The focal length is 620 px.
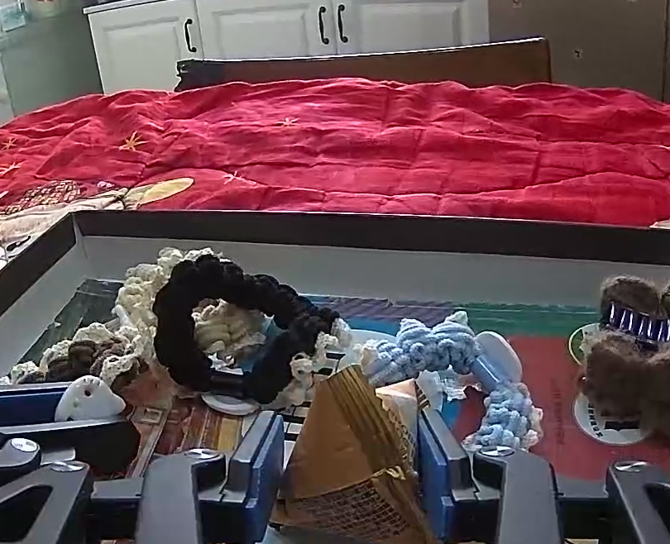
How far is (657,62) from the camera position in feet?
3.693

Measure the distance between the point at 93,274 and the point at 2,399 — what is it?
5.28 inches

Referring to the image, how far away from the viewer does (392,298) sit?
25.2cm

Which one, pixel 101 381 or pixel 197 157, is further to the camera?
pixel 197 157

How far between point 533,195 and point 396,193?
3.12 inches

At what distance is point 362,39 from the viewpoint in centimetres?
166.8

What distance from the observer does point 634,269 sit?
0.736 feet

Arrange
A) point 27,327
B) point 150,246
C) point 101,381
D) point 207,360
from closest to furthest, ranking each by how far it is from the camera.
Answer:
point 101,381 < point 207,360 < point 27,327 < point 150,246

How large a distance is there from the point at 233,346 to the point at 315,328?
35mm

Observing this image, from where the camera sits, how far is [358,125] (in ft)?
1.490

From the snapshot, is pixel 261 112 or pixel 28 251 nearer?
pixel 28 251

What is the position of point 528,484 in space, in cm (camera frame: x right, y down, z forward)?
(2.8, 3.1, 8.4)

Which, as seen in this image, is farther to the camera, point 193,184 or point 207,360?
point 193,184

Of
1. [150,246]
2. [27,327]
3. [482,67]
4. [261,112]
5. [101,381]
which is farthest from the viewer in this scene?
[482,67]

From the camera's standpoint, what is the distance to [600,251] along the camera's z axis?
22.8cm

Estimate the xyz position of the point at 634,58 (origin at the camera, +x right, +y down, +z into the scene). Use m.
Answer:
(0.631, -0.456, 1.142)

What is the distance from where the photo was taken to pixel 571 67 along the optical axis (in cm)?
120.1

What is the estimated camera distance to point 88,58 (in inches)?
81.09

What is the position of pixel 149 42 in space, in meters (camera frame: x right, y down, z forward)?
(-0.616, -0.757, 1.875)

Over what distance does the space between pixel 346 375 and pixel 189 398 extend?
4.46 inches

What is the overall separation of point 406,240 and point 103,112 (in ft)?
1.447

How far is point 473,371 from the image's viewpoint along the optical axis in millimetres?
193

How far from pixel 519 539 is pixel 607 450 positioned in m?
0.122
